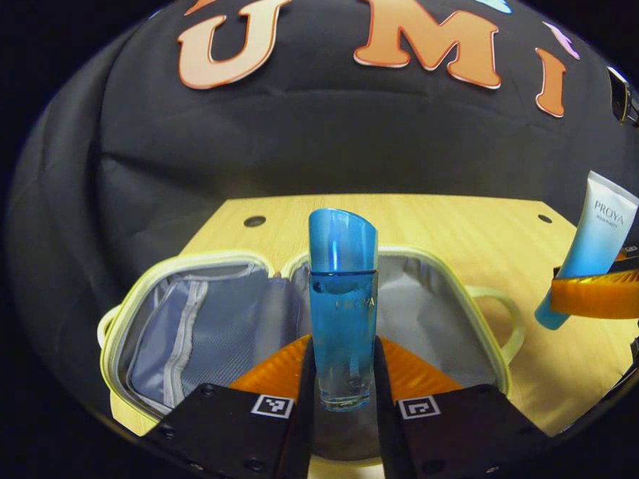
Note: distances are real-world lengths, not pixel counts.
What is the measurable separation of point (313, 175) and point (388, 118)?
26.1 cm

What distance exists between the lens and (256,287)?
0.31 meters

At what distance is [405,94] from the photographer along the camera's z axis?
0.42 m

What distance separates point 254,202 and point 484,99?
0.74 meters

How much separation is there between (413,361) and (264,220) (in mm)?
525

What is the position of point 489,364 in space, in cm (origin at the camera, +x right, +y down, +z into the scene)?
(16.8, 14.9, 15.2)

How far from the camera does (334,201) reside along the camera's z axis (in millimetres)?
630

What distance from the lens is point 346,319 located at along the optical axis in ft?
0.35

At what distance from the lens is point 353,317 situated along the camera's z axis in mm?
108

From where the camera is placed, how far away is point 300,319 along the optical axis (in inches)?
10.66

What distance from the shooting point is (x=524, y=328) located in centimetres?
21.9

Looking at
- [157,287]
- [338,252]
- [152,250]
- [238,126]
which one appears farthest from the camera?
[152,250]

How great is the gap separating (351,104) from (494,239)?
0.50m

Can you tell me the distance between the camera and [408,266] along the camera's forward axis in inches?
12.91

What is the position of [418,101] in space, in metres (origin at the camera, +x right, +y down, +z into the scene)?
(0.225, -0.382, 0.418)

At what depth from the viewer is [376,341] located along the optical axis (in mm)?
128

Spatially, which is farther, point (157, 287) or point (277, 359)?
point (157, 287)

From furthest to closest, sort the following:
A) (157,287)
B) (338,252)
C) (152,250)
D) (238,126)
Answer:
(152,250) → (238,126) → (157,287) → (338,252)

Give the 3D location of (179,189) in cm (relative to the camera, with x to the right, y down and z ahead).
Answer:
(-46.6, -18.1, 63.6)

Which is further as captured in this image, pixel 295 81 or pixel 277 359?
pixel 295 81

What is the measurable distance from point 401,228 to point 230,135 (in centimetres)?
51.0

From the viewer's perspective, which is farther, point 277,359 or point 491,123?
point 491,123

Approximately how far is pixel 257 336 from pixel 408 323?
0.19 m
